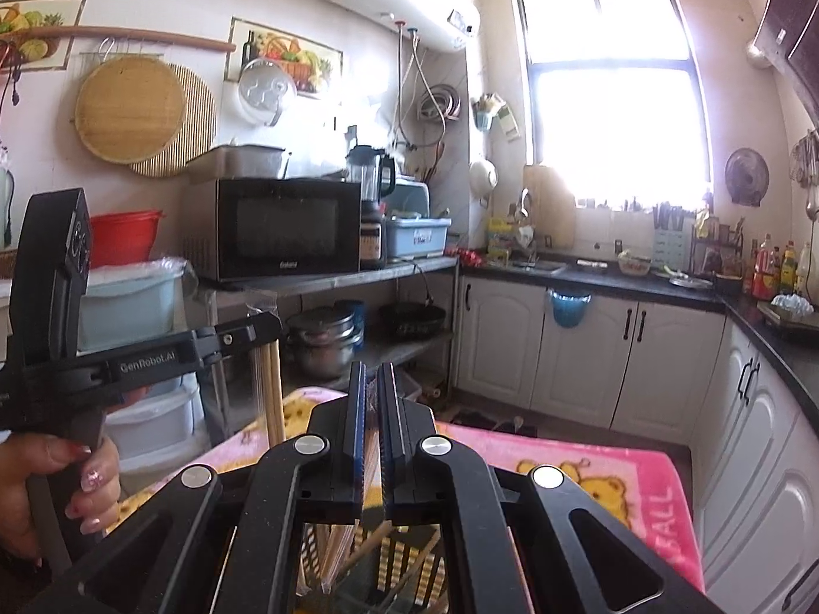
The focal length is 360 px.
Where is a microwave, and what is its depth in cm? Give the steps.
Position in the image: (244, 228)
Opposite edges: (270, 178), (273, 275)
Apparent size = sqrt((273 - 270)**2 + (275 - 178)**2) = 97 px
Physical size ~ 24.8 cm
Depth = focal length * physical size / apparent size = 360 * 24.8 / 97 = 92.0 cm
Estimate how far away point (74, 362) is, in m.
0.100
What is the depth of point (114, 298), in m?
0.646
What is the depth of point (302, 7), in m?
1.234
